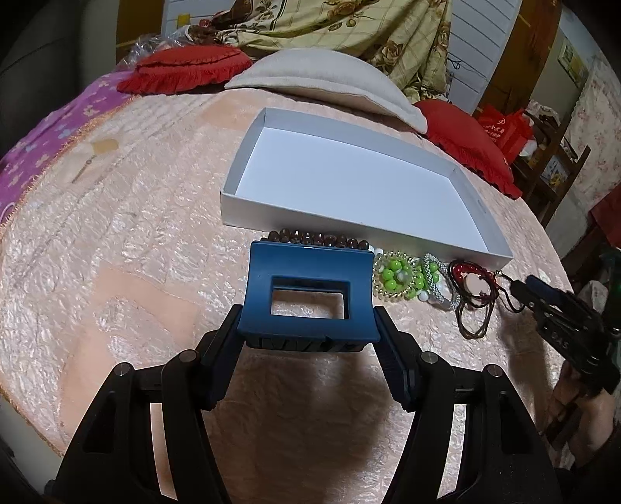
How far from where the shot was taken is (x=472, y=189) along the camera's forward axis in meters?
0.305

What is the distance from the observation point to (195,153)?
23.9cm

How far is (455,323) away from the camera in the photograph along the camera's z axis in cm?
17.9

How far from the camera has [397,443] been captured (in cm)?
11.2

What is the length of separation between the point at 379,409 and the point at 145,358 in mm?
151

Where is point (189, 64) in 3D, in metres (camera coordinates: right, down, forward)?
(-0.246, -0.395, 0.334)

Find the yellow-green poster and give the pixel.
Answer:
(574,64)

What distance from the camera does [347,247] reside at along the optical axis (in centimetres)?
18.8

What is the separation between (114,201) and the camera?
0.560 ft

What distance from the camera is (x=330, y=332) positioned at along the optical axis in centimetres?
9.7

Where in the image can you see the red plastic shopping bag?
(507,129)

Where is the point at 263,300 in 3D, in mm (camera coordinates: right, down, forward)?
(-20, 21, 108)

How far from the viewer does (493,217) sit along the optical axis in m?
0.263

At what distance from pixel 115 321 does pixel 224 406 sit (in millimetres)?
91

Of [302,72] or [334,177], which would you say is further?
[302,72]

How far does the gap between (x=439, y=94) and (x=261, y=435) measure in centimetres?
132.2

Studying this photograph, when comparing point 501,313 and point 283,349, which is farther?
point 501,313

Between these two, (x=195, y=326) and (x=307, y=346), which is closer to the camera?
(x=307, y=346)

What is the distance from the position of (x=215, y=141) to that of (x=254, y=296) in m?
0.241
